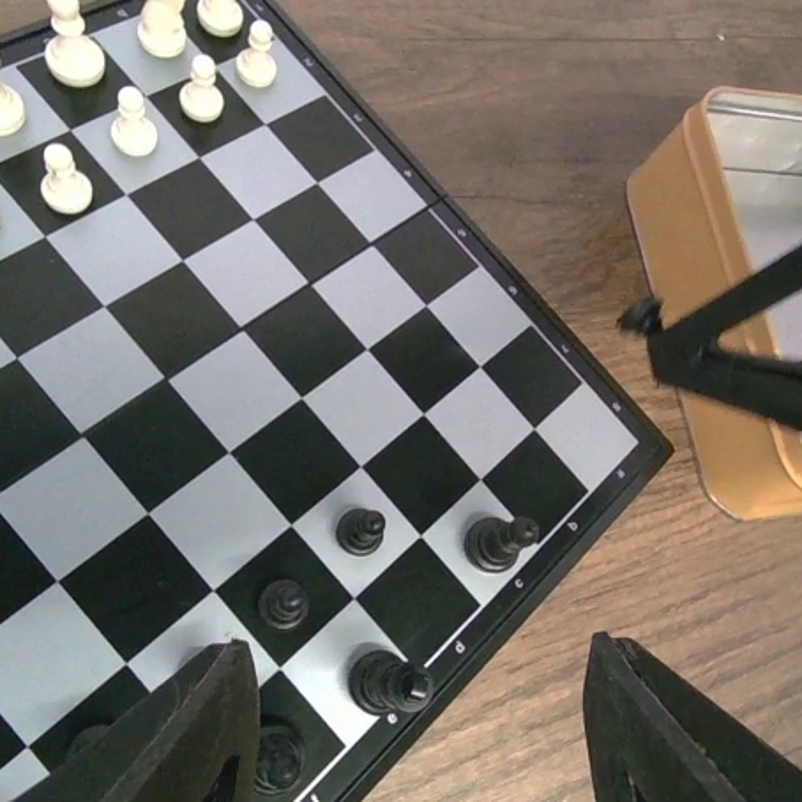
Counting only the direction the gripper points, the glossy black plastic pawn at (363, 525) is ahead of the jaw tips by 11.3 cm.
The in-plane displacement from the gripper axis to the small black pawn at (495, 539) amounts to 2.5 cm to the right and 5.9 cm down.
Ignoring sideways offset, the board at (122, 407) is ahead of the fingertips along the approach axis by 13.3 cm.
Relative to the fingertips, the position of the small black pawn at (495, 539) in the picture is higher.
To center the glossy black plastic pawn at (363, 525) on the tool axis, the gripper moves 1.8 cm to the left and 4.7 cm down.
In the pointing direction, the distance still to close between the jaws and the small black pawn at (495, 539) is 12.2 cm.
